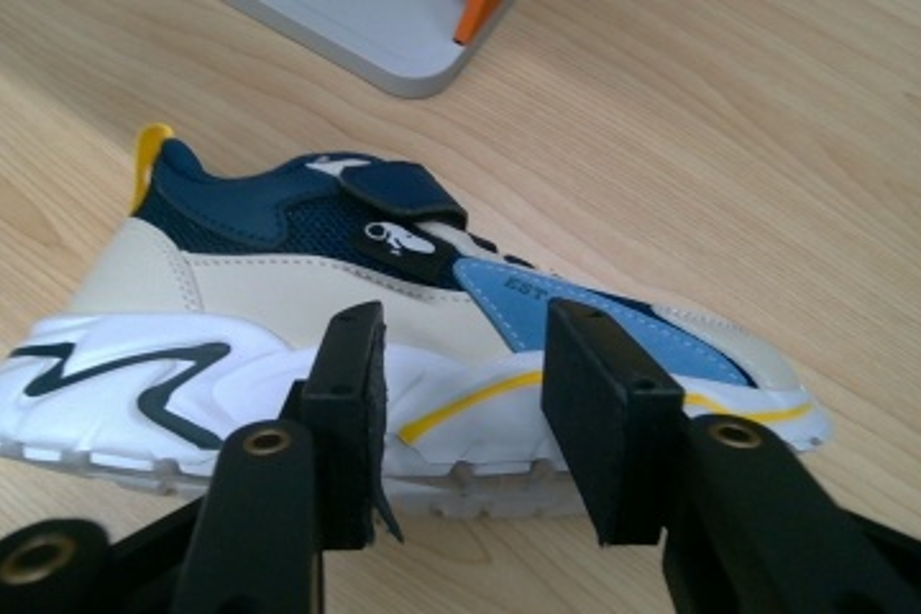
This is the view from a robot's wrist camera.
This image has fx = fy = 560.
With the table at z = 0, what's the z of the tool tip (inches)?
The tips are 4 in up.

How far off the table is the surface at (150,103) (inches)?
It's 0 in up.

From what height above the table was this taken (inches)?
The camera is at 8 in.

